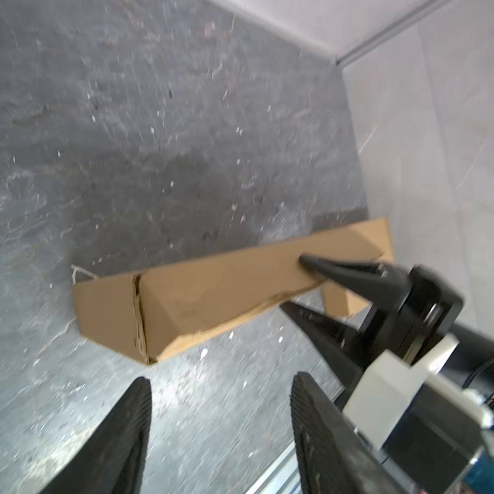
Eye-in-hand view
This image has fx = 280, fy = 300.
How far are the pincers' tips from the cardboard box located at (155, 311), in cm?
About 6.9 cm straight-line.
